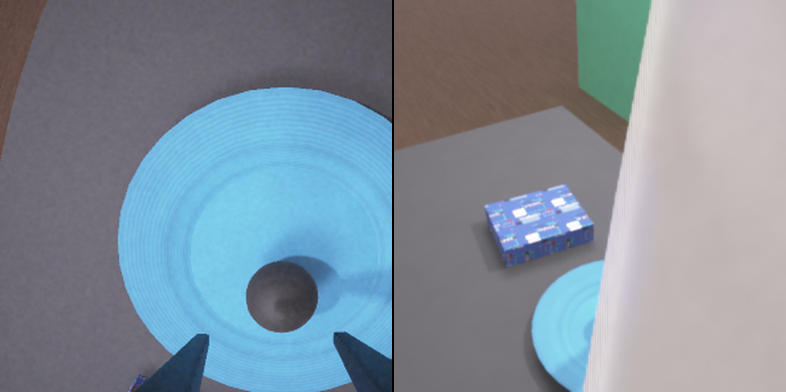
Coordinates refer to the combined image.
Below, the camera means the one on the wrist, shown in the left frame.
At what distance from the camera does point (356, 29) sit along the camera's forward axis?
0.150 meters

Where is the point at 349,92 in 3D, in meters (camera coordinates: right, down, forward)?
(0.078, -0.055, 0.160)

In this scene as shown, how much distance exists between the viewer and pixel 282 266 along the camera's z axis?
165mm

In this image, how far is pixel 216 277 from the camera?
0.657ft

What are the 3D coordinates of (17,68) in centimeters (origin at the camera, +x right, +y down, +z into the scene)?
(-62.6, -44.1, 103.1)

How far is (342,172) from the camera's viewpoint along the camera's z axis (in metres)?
0.165

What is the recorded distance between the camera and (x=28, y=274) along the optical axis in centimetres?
24.6

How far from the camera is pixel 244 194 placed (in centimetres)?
18.3

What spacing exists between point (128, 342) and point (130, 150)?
14.1 centimetres

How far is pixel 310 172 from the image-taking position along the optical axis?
0.562 feet

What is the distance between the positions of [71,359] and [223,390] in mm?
132

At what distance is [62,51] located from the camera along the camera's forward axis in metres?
0.193
